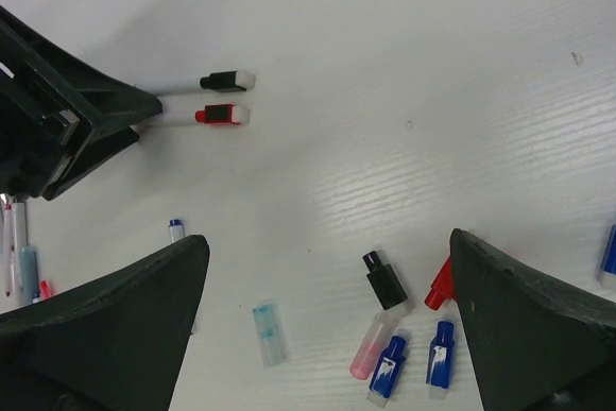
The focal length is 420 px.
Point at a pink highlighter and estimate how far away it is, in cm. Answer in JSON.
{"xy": [380, 329], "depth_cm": 24.8}
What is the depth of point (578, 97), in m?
0.210
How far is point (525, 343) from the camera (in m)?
0.088
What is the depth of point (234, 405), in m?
0.290
